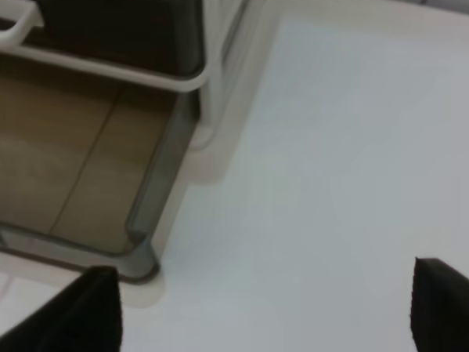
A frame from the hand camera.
**Question:** Which direction along the image's vertical axis must the gripper shift to point at the handle located at (12, 38)? Reply in plain English.
**Answer:** To point straight at the handle located at (12, 38), the robot's hand shifts in its camera picture up.

**Question:** How far ahead of the fingertips is the handle located at (12, 38), measured along the gripper's pointing direction? Reply in plain English.
**Answer:** Along where the gripper points, the separation between its tips and the handle located at (12, 38) is 23.7 cm.

**Question:** Camera view: the handle located at (12, 38) left or right of the gripper? Reply in plain English.
**Answer:** Measured against the claw, the handle located at (12, 38) lies left.

